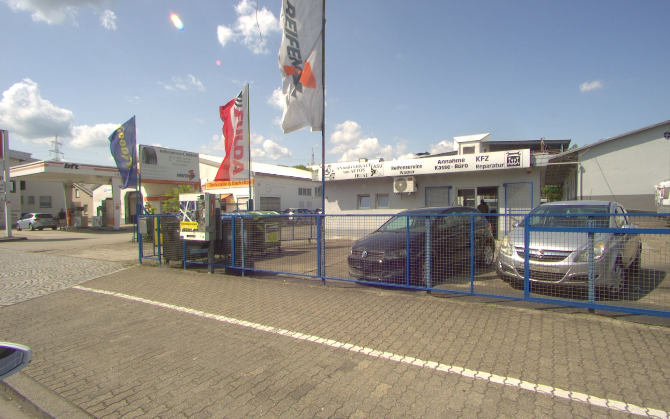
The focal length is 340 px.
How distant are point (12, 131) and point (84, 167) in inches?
226

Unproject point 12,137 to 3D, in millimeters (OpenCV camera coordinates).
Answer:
(-19072, -4446, 20212)

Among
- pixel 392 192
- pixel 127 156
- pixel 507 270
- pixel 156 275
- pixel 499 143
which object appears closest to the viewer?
pixel 507 270

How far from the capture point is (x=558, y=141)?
215 feet

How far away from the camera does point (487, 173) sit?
13443mm

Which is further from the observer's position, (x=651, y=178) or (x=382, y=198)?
(x=651, y=178)

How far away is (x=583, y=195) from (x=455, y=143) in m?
51.6

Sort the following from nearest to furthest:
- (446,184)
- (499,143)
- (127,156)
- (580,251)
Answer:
1. (580,251)
2. (446,184)
3. (127,156)
4. (499,143)

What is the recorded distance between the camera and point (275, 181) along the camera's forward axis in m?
32.3

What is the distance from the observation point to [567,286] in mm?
5031

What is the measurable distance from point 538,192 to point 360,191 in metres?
7.30

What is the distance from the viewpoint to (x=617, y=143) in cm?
2646

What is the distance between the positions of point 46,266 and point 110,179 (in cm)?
2595

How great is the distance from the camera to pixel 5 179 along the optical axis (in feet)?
65.6

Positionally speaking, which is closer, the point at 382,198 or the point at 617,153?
the point at 382,198

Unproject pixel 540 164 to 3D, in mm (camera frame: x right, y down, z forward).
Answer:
(7228, -1717, 12057)

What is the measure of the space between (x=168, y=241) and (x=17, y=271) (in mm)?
3737

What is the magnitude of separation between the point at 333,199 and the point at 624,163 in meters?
24.2

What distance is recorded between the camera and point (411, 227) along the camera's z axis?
539 centimetres

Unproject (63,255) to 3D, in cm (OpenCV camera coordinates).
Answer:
(-934, 129, 1176)

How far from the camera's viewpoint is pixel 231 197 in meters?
31.6

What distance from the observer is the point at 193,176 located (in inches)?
428

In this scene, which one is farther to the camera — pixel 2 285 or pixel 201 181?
pixel 201 181
